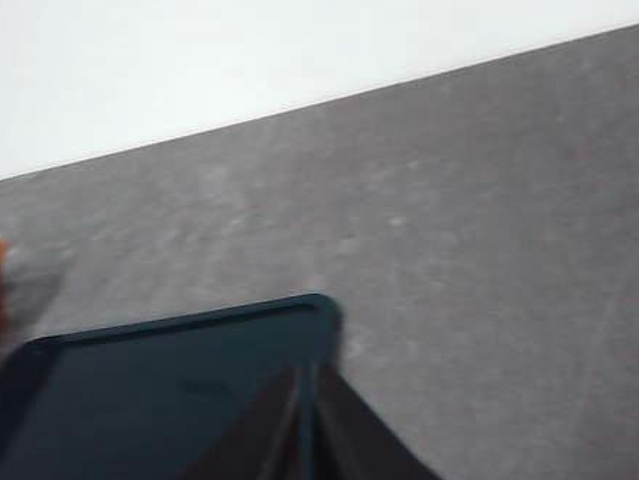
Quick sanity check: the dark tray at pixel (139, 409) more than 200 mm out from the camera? Yes
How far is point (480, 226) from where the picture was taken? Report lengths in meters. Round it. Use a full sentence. Relative to the camera, point (480, 226) sits at a depth of 0.48 m.
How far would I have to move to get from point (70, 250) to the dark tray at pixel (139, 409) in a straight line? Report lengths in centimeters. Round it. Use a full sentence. The estimated distance from the dark tray at pixel (139, 409) to point (70, 250) is 27 cm.
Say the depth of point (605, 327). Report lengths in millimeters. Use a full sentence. Point (605, 327) sits 373 mm from the camera.
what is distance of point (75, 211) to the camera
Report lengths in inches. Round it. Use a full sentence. Seen from the camera, point (75, 211) lies at a depth of 28 in.
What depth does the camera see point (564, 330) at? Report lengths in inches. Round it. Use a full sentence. The z-distance from the camera to point (564, 330) is 15 in.
